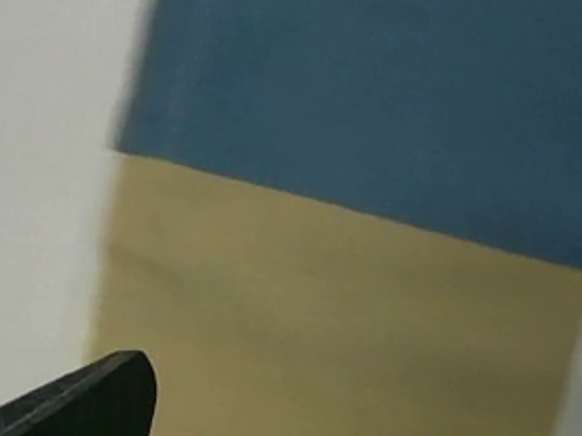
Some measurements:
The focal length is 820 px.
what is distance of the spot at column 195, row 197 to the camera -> 31 centimeters.
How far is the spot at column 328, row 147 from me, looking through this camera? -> 30 centimeters.
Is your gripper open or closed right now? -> Can't tell; only one dark tip shows.
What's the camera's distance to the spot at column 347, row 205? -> 30 centimeters.
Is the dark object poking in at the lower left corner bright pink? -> No, it's black or very dark.
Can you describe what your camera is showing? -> A close, slightly blurry view shows a flat blue area meeting a flat tan area along a slanted edge, with a pale surface at the left and a dark tip, probably part of my gripper, at the lower left.
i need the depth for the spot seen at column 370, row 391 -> 29 centimeters.
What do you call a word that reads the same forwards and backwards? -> It is called a palindrome.
